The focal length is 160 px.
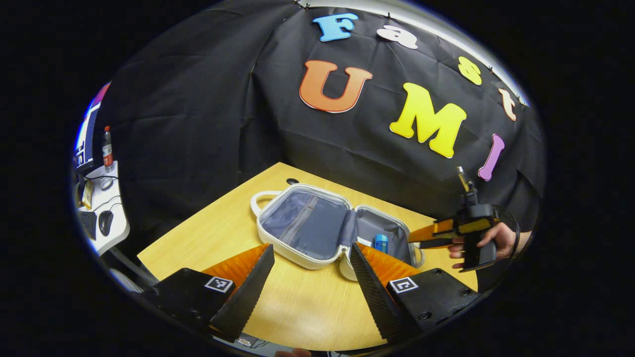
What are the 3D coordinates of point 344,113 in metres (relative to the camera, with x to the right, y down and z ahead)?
(0.108, -0.302, 0.568)

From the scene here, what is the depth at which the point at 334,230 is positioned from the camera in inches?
14.31

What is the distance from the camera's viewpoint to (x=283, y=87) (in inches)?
21.82

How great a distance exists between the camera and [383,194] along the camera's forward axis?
0.67 metres

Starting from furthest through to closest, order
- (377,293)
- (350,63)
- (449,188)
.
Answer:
(449,188) → (350,63) → (377,293)

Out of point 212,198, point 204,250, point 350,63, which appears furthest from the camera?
point 212,198

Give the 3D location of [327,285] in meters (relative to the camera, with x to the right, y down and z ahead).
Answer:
(0.022, 0.247, 0.257)

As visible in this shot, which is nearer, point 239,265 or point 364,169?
point 239,265

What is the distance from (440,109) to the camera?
0.44m

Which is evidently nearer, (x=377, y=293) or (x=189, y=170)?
(x=377, y=293)

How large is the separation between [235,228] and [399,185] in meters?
0.65

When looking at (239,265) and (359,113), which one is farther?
(359,113)

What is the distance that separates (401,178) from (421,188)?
12.5 cm

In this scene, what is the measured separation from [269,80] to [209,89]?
0.27 metres

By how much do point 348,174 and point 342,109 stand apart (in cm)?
31.4

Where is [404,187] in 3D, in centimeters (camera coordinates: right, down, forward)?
(39.1, 3.5, 63.0)

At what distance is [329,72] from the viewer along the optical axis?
1.653 ft

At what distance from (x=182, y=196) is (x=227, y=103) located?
1.752ft

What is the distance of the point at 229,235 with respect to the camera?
0.972 ft

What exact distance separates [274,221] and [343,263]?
18.1 centimetres

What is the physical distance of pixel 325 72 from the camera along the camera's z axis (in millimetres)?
506

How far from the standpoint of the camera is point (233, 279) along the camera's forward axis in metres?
0.07

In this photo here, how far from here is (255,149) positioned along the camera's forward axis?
2.335 feet
